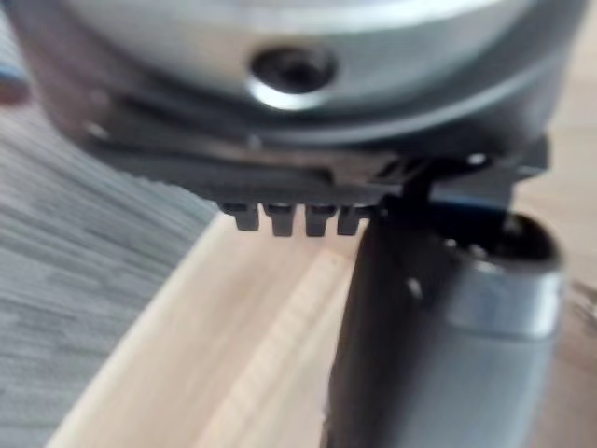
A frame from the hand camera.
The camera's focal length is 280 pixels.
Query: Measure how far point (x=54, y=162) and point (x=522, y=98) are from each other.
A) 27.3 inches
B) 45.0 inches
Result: A
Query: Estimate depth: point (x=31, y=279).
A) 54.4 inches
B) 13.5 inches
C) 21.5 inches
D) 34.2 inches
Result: C
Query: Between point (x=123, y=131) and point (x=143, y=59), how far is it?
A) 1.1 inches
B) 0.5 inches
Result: B
